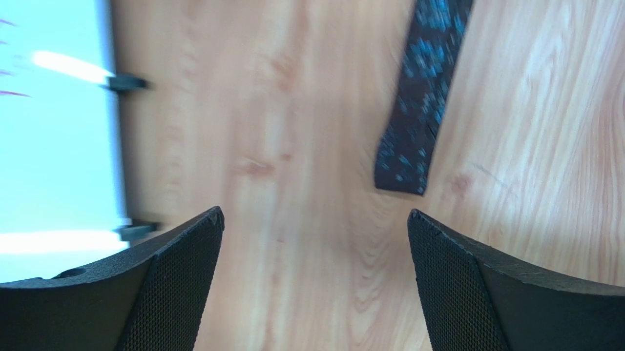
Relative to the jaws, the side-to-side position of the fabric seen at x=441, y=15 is 85 millimeters to the right.
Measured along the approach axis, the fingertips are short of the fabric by 145 millimeters.
